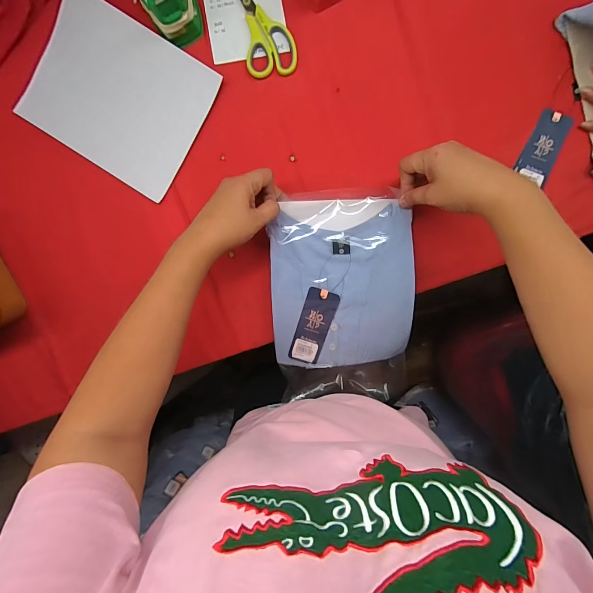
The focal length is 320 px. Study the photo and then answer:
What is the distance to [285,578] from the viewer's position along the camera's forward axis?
0.612ft

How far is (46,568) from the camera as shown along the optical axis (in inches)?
7.87

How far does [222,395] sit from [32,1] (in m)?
1.16

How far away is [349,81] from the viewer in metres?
0.45

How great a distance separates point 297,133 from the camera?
0.47 meters

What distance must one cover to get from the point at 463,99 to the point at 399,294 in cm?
29.6

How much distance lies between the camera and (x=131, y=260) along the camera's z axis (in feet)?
1.62

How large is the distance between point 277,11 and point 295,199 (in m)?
0.27

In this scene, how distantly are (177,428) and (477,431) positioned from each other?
3.372 ft

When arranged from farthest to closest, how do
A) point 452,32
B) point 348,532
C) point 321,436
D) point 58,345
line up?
1. point 58,345
2. point 452,32
3. point 321,436
4. point 348,532

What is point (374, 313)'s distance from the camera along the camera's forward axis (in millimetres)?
466

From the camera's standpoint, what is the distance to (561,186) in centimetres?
46.8

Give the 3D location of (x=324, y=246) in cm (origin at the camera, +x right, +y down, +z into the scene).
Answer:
(3.9, -7.2, 44.6)

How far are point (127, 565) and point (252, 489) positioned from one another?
93 millimetres

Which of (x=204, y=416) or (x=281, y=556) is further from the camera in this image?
(x=204, y=416)

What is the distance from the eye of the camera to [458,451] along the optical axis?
3.596 ft

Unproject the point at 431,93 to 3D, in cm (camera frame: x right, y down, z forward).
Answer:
(19.1, -28.8, 44.5)

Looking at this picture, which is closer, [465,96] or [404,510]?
[404,510]

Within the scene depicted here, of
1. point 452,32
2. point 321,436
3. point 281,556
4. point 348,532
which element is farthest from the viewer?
point 452,32

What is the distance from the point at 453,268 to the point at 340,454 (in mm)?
338

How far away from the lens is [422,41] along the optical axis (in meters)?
0.43

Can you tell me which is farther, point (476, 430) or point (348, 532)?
point (476, 430)

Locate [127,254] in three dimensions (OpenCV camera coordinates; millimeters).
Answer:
(-266, -67, 496)
